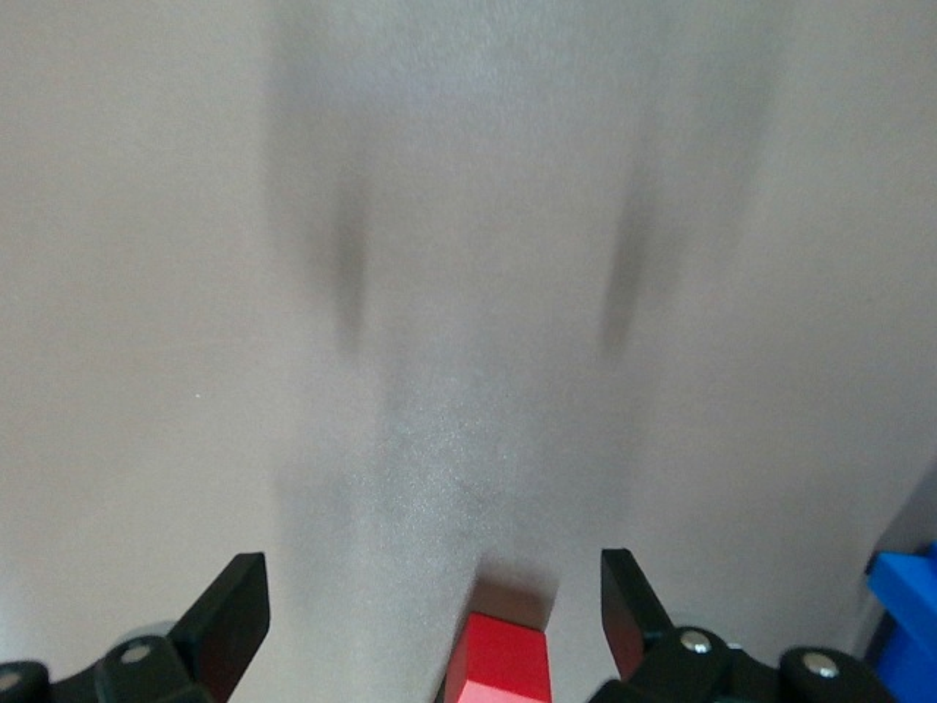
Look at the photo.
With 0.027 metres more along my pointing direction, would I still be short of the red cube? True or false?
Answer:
true
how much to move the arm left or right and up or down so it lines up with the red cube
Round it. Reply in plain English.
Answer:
0.02 metres right and 0.07 metres down, roughly.
